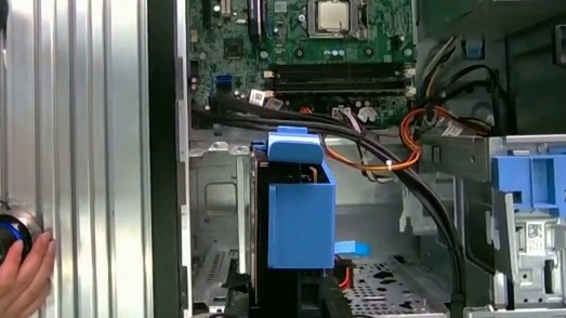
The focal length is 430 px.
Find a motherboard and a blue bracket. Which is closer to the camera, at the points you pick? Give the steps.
Motherboard: at (301, 22), depth: about 46.5 cm
Blue bracket: at (556, 182), depth: about 30.7 cm
Depths: 30.7 < 46.5
Closer: blue bracket
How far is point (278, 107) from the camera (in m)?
0.402
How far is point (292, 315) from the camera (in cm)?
13.0
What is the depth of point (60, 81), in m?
0.479
